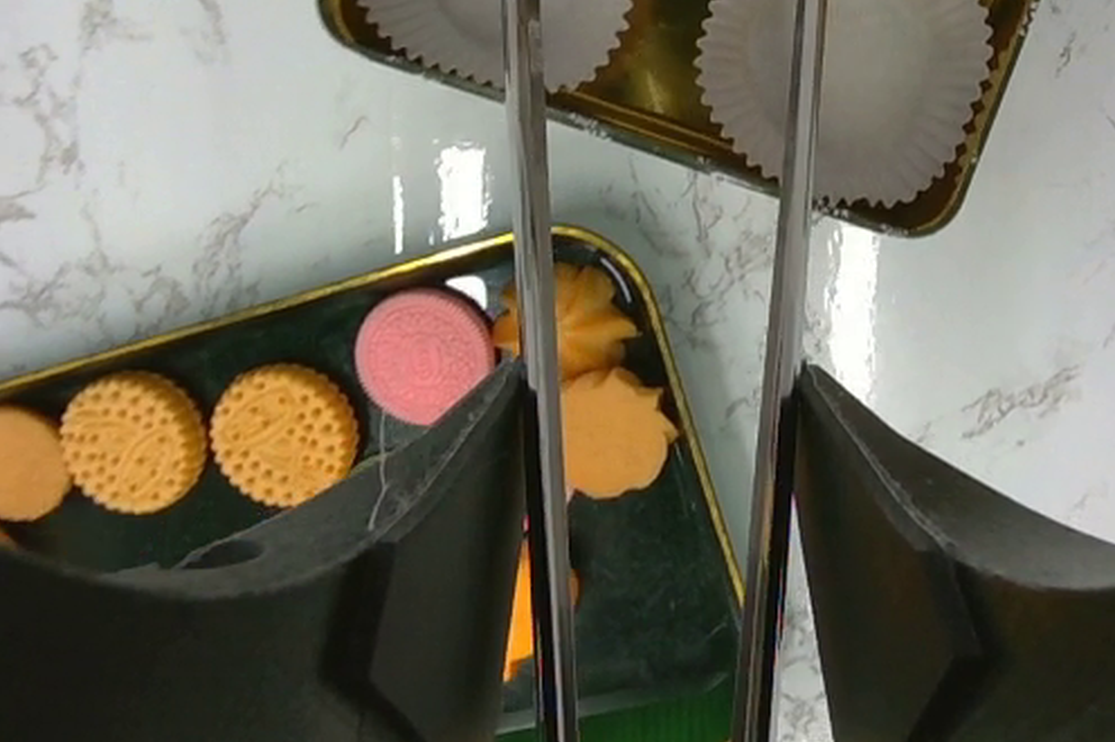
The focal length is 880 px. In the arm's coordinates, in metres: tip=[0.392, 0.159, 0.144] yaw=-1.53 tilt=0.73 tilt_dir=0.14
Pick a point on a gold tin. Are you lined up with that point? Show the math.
Gold tin: at (671, 39)
Going straight down, the gripper lands at: (701, 271)
Error right in the picture ~ -0.007 m
Error up in the picture ~ 0.069 m
Picture right, in the arm's axes = (cos(yaw), sin(yaw)) = (cos(-1.53), sin(-1.53)) = (0.041, -0.999)
Picture up, in the arm's axes = (-sin(yaw), cos(yaw)) = (0.999, 0.041)
Move = error right * picture right + error up * picture up = -0.007 * (0.041, -0.999) + 0.069 * (0.999, 0.041) = (0.069, 0.010) m
Target = tip + move = (0.392, 0.159) + (0.069, 0.010) = (0.461, 0.169) m
Length of the move = sqrt(0.069**2 + 0.010**2) = 0.070 m
Lined up (within 0.02 m)? 0.070 >= 0.02, so no
